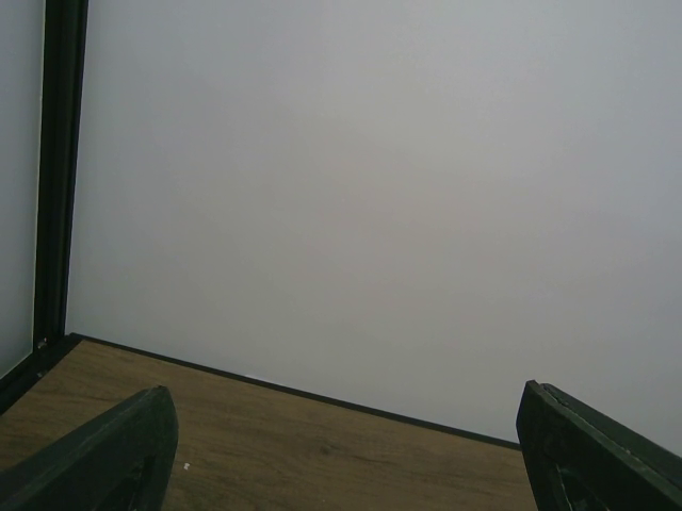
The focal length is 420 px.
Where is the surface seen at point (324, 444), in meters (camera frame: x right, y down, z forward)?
(-0.029, 0.255, 0.571)

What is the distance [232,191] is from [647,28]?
550 millimetres

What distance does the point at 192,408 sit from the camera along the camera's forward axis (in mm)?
557

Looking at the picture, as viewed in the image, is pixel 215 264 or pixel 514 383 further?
pixel 514 383

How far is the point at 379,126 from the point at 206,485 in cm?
47.4

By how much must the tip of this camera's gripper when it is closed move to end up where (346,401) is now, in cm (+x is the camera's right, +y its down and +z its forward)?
(0.2, 20.0, 59.1)

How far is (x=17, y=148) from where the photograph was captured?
47.7 centimetres

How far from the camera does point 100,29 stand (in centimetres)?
48.9

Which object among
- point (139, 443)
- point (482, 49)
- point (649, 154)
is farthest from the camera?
point (649, 154)

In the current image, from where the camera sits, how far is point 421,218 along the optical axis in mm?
576

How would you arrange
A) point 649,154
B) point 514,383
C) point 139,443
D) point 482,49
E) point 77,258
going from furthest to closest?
point 514,383, point 77,258, point 649,154, point 482,49, point 139,443

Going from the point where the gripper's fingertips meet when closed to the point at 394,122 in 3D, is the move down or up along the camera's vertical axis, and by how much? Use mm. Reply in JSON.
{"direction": "up", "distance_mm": 208}

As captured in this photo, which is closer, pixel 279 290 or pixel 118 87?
pixel 118 87

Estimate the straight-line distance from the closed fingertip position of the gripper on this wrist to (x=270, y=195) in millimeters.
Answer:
493

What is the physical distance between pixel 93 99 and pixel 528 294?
648 mm

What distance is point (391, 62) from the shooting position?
50.5 centimetres

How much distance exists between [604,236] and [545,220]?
0.307ft

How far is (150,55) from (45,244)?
0.290 metres

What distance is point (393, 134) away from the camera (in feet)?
1.758

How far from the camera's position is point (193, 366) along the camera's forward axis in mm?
641

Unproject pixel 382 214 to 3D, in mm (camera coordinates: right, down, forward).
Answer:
(50, -61, 574)

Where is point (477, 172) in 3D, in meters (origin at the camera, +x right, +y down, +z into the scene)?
(0.176, -0.115, 0.555)

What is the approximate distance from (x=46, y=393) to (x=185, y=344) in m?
0.186

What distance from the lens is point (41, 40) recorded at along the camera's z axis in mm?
468

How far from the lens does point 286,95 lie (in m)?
0.517

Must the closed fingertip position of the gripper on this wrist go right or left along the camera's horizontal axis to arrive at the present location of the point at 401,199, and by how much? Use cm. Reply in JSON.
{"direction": "right", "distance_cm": 7.5}

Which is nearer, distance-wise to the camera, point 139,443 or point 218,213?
point 139,443
